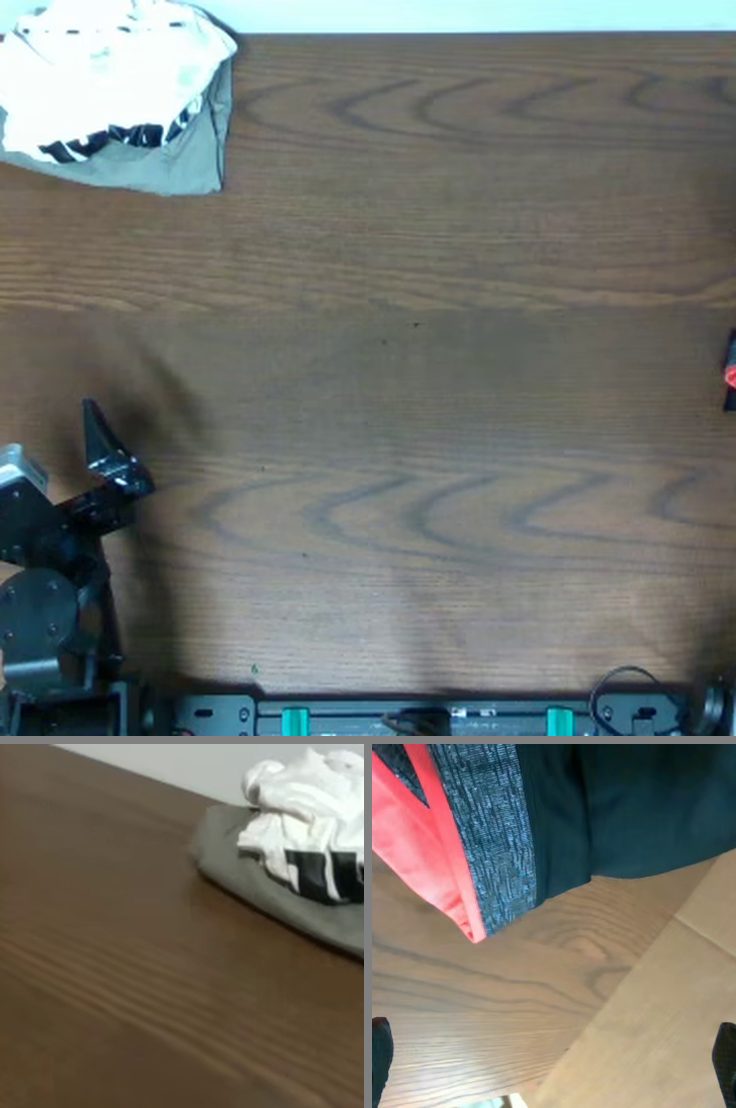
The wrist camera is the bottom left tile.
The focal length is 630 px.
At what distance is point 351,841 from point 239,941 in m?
0.105

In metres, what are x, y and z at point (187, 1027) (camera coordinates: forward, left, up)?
(0.365, -0.004, -0.059)

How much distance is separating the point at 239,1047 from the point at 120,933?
4.93 inches

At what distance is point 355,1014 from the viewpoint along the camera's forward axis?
39.2cm

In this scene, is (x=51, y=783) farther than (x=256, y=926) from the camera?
Yes

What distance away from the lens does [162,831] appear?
22.67 inches

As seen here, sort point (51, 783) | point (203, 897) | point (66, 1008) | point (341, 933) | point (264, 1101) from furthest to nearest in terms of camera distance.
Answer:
point (51, 783), point (203, 897), point (341, 933), point (66, 1008), point (264, 1101)

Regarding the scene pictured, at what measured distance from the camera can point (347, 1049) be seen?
364 millimetres

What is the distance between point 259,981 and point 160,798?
0.287 metres

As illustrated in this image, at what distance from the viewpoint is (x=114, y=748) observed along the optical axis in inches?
26.87

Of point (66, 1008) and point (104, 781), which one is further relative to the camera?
point (104, 781)

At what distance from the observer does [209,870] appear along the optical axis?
0.490 m

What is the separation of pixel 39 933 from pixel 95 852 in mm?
122

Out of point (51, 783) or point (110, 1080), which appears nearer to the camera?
point (110, 1080)

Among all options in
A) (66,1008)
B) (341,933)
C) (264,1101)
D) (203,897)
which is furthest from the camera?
(203,897)

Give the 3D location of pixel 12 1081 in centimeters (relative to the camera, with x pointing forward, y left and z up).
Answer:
(31.8, 8.1, -7.6)

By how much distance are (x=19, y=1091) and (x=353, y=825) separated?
10.71 inches

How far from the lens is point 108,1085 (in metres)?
0.323

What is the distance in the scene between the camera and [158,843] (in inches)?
21.89

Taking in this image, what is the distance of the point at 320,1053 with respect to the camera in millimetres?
360

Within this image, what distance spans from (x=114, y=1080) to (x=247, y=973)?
0.126 m

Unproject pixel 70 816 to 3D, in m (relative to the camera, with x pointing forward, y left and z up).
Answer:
(0.575, 0.098, 0.099)

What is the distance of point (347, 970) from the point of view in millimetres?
432
